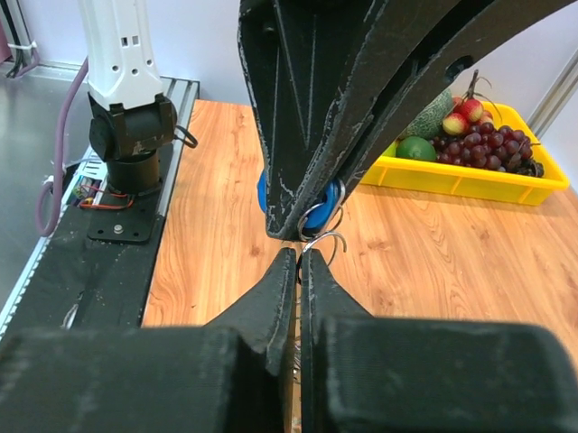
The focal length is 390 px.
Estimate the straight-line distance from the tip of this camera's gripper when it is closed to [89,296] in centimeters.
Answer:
33.7

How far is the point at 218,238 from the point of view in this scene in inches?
19.52

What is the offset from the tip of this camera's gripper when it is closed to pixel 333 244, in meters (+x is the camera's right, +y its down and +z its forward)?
(0.062, 0.019, 0.363)

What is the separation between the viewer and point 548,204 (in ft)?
2.186

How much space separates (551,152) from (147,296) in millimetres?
833

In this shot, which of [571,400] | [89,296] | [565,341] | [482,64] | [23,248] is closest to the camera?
[571,400]

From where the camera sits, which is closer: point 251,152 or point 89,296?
point 89,296

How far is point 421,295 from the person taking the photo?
1.585ft

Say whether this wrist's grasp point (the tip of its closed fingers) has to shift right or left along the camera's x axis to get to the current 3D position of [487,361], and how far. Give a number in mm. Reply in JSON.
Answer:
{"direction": "right", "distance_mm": 19}

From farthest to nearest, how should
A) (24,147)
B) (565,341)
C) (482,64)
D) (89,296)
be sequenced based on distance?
(482,64) > (24,147) > (565,341) > (89,296)

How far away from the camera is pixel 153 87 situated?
0.409 m

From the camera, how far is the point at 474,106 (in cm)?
62.8

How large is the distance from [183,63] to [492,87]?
24.38 inches

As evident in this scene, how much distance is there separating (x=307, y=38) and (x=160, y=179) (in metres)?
0.449

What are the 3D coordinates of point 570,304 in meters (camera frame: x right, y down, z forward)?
(0.382, 0.119, 0.512)

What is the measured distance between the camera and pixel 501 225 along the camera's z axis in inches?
23.73

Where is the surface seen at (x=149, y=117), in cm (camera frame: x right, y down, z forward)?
(-15.2, -10.8, 42.4)

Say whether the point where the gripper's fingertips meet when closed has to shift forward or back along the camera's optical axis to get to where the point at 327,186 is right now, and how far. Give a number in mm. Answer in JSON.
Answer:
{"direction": "back", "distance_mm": 24}

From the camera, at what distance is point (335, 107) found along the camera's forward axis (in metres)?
0.105

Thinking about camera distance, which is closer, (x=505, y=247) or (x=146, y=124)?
(x=146, y=124)

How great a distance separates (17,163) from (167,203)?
8.22 inches

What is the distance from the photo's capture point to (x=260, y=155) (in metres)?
0.629

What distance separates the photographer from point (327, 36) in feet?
0.386

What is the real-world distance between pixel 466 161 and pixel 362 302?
12.10 inches

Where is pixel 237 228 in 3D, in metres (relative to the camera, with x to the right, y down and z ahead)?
(-0.068, 0.016, 0.512)

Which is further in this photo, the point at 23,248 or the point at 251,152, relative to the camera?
the point at 251,152
